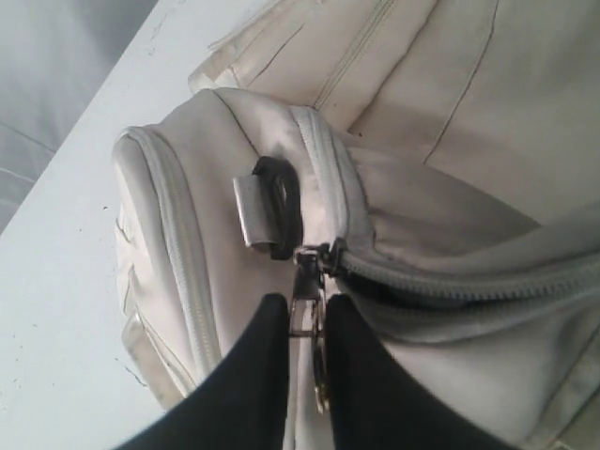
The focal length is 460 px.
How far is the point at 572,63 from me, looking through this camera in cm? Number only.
29.5

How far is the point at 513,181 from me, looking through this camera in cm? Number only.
29.5

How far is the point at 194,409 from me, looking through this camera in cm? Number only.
7.0

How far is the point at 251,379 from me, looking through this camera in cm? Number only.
7.9

